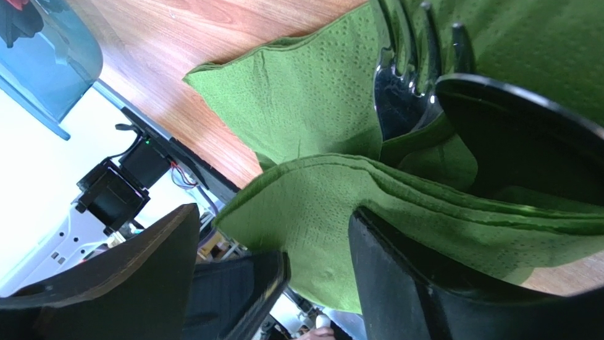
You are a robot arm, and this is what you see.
> Find the distance between the point at (223, 144) and the camera. Give it in m. Number only.
0.303
> Okay, the point at (344, 76) versus the point at (419, 7): which one's closer to the camera?
point at (419, 7)
> How far does the camera sit from the point at (398, 82) in m? Number only.
0.094
> Is the point at (519, 184) further away from the camera than the point at (527, 79)?
Yep.
> What distance is the point at (527, 55) from the camera at in m? Number only.
0.067
